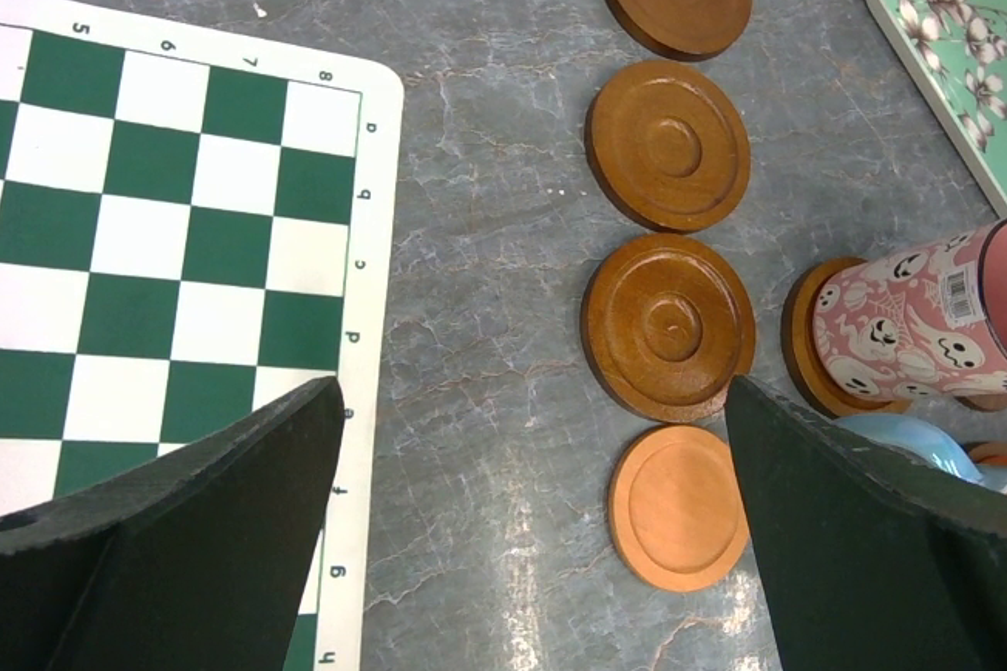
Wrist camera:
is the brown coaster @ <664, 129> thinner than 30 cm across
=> Yes
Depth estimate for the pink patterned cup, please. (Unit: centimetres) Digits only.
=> 31.4
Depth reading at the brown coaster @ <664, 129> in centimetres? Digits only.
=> 41.1
